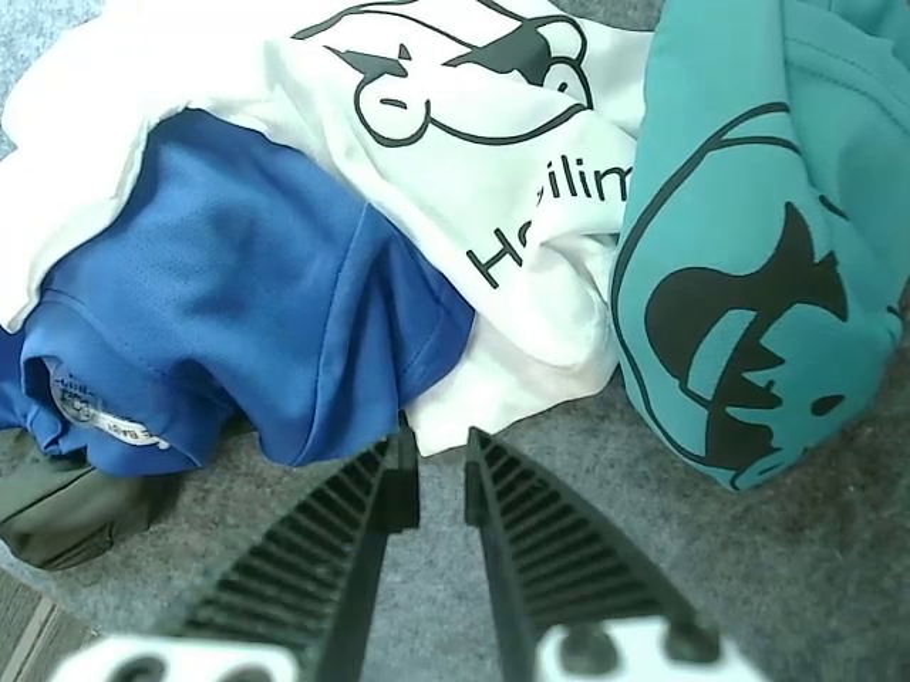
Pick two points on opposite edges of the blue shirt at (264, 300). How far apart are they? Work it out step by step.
True size: about 12.1 cm
Endpoints: (138, 473), (347, 188)
Apparent size = sqrt((347 - 138)^2 + (473 - 188)^2) = 353 px
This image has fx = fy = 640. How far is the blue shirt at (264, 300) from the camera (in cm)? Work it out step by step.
Distance = focal length * true size / apparent size = 640 * 12.1 / 353 = 21.9 cm
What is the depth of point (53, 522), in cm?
25.3
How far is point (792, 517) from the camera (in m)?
0.252
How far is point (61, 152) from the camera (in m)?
0.197
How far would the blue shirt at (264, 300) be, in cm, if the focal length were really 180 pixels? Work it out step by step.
Distance = focal length * true size / apparent size = 180 * 12.1 / 353 = 6.2 cm
